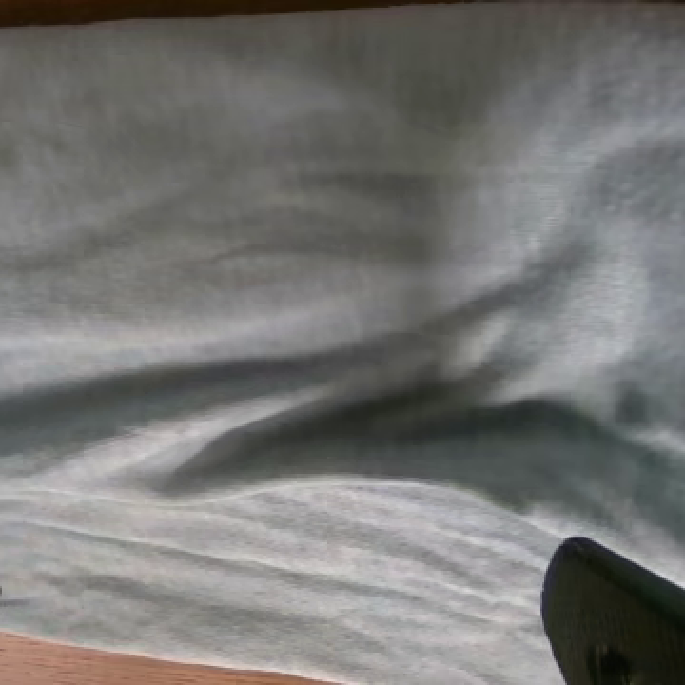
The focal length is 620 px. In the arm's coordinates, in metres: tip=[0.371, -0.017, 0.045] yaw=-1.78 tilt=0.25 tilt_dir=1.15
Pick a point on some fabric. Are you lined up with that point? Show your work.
Fabric: at (269, 311)
Going straight down, the gripper lands at: (319, 407)
Offset right in the picture ≈ -0.012 m
Offset up in the picture ≈ 0.023 m
Picture right, in the arm's axes = (cos(yaw), sin(yaw)) = (cos(-1.78), sin(-1.78)) = (-0.208, -0.978)
Picture up, in the arm's axes = (-sin(yaw), cos(yaw)) = (0.978, -0.208)
Move = offset right × picture right + offset up × picture up = -0.012 × (-0.208, -0.978) + 0.023 × (0.978, -0.208) = (0.025, 0.007) m
New position = tip + move = (0.371, -0.017) + (0.025, 0.007) = (0.396, -0.010) m
Distance to move = √(0.025² + 0.007²) = 0.026 m
Lined up (within 0.02 m)? 0.026 ≥ 0.02, so no
